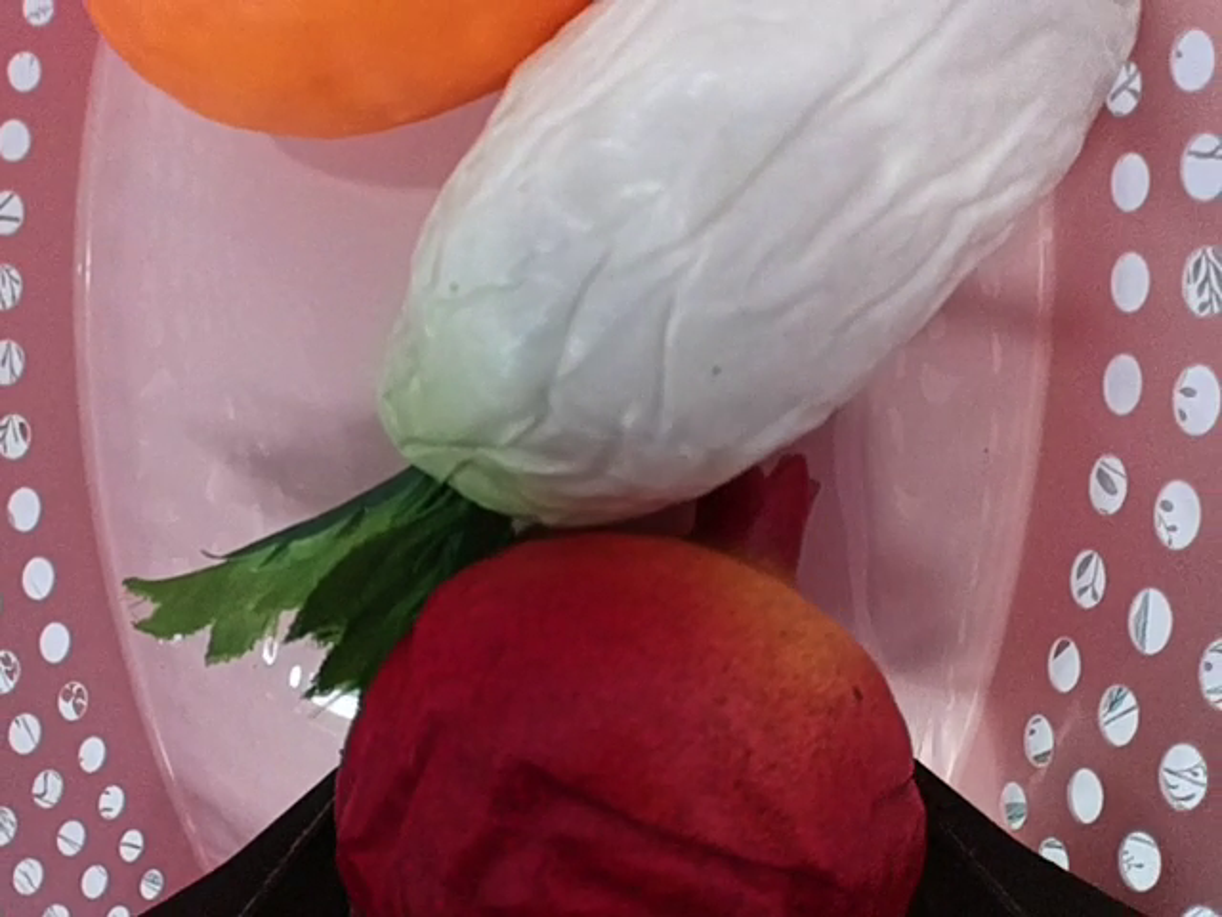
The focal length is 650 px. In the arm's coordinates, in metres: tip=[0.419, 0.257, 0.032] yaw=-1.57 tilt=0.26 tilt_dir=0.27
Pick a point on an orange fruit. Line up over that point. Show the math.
Orange fruit: pixel (298, 67)
Where the gripper would land: (629, 721)
Gap right in the image ≈ -0.031 m
Gap up in the image ≈ 0.100 m
Image right, in the arm's axes = (cos(yaw), sin(yaw)) = (cos(-1.57), sin(-1.57)) = (0.001, -1.000)
Image up, in the arm's axes = (-sin(yaw), cos(yaw)) = (1.000, 0.001)
Move = gap right × image right + gap up × image up = -0.031 × (0.001, -1.000) + 0.100 × (1.000, 0.001) = (0.100, 0.031) m
New position = tip + move = (0.419, 0.257) + (0.100, 0.031) = (0.519, 0.288) m
Length of the move = √(0.100² + 0.031²) = 0.105 m
Lined up before moving (within 0.02 m)? 0.105 ≥ 0.02, so no
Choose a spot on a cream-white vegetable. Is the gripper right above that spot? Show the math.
Cream-white vegetable: pixel (715, 201)
Where the gripper would land: (629, 721)
Gap right in the image ≈ 0.012 m
Gap up in the image ≈ 0.081 m
Image right, in the arm's axes = (cos(yaw), sin(yaw)) = (cos(-1.57), sin(-1.57)) = (0.001, -1.000)
Image up, in the arm's axes = (-sin(yaw), cos(yaw)) = (1.000, 0.001)
Move = gap right × image right + gap up × image up = 0.012 × (0.001, -1.000) + 0.081 × (1.000, 0.001) = (0.081, -0.012) m
New position = tip + move = (0.419, 0.257) + (0.081, -0.012) = (0.500, 0.245) m
Length of the move = √(0.081² + (-0.012)²) = 0.082 m
Lined up (within 0.02 m)? 0.082 ≥ 0.02, so no
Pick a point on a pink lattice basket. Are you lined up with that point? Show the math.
Pink lattice basket: pixel (205, 276)
Where the gripper would land: (629, 721)
Gap right in the image ≈ -0.077 m
Gap up in the image ≈ 0.084 m
Image right, in the arm's axes = (cos(yaw), sin(yaw)) = (cos(-1.57), sin(-1.57)) = (0.001, -1.000)
Image up, in the arm's axes = (-sin(yaw), cos(yaw)) = (1.000, 0.001)
Move = gap right × image right + gap up × image up = -0.077 × (0.001, -1.000) + 0.084 × (1.000, 0.001) = (0.084, 0.077) m
New position = tip + move = (0.419, 0.257) + (0.084, 0.077) = (0.503, 0.334) m
Length of the move = √(0.084² + 0.077²) = 0.114 m
Lined up (within 0.02 m)? 0.114 ≥ 0.02, so no
